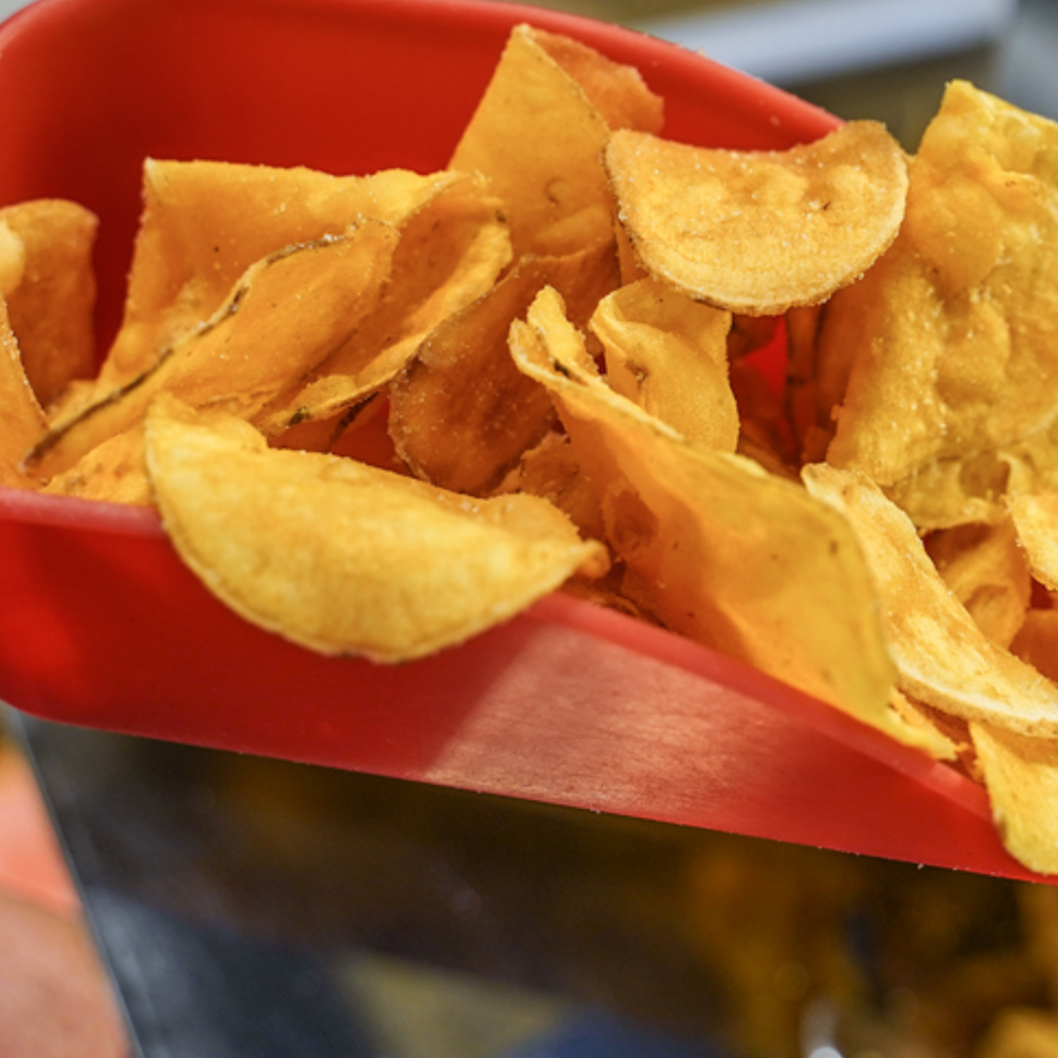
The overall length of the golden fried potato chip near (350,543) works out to 0.053 m.
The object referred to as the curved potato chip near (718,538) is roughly 0.072 m long.
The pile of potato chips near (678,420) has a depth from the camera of 0.282 m.
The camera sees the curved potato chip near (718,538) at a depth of 0.267 m.
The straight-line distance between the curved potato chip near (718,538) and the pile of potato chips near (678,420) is 0.021 m.
